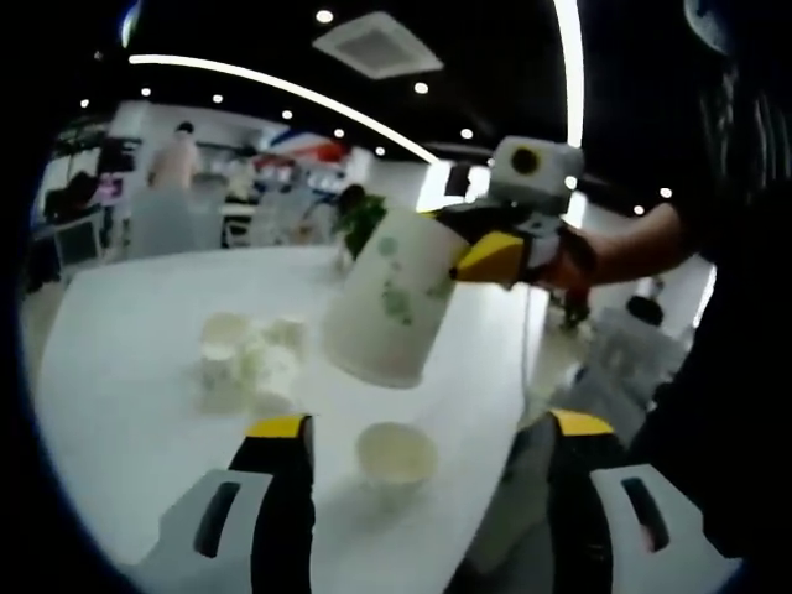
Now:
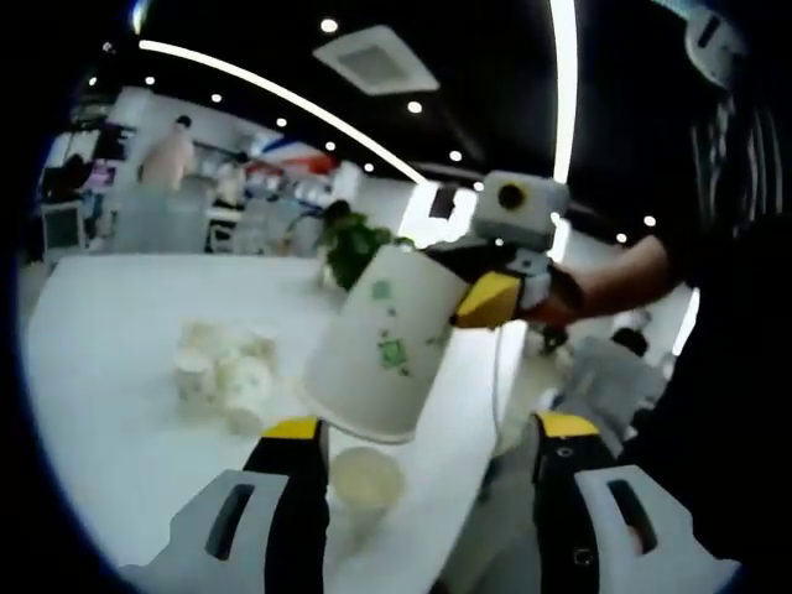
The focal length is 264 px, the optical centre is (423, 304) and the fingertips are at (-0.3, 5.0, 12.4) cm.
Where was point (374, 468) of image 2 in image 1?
[403, 444]
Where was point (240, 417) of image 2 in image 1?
[268, 401]
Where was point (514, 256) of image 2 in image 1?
[526, 218]
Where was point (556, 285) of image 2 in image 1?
[566, 247]
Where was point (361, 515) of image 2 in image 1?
[390, 490]
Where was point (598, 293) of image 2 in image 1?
[611, 257]
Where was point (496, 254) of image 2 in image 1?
[507, 215]
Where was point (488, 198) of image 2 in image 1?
[501, 164]
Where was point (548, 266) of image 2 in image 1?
[559, 228]
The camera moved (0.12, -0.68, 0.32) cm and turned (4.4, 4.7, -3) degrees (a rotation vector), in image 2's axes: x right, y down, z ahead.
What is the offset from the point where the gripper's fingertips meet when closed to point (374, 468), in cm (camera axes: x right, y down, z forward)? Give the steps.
Same point in image 1: (403, 444)
Lens distortion: too large to triangulate
Depth ≈ 20.0 cm
Right of the camera ≈ -4.4 cm
Down from the camera ≈ 14.6 cm
From the fingertips = (right, down, depth) - fingertips = (-4.4, 14.6, 20.0) - (-0.3, 5.0, 12.4) = (-4.1, 9.6, 7.6) cm
Between the fingers? no
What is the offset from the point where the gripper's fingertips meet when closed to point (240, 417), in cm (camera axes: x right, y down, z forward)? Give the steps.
Same point in image 1: (268, 401)
Lens distortion: too large to triangulate
Depth ≈ 23.7 cm
Right of the camera ≈ -21.8 cm
Down from the camera ≈ 13.5 cm
From the fingertips = (right, down, depth) - fingertips = (-21.8, 13.5, 23.7) - (-0.3, 5.0, 12.4) = (-21.5, 8.5, 11.3) cm
Between the fingers? no
